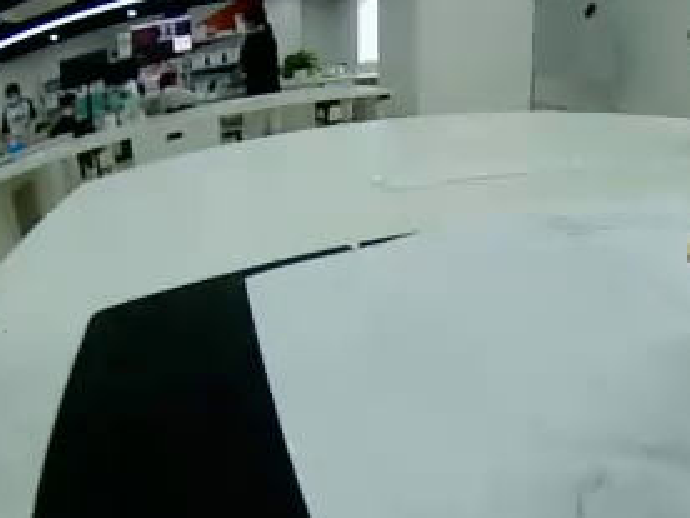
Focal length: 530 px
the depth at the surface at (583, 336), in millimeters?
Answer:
208 millimeters.
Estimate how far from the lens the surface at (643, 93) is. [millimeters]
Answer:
2773 millimeters.
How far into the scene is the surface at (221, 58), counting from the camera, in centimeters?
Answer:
459.5 centimeters.
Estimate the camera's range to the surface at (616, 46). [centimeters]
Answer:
283.8 centimeters.
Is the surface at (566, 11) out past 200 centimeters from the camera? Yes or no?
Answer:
Yes.
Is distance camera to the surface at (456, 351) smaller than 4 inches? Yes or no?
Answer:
No.
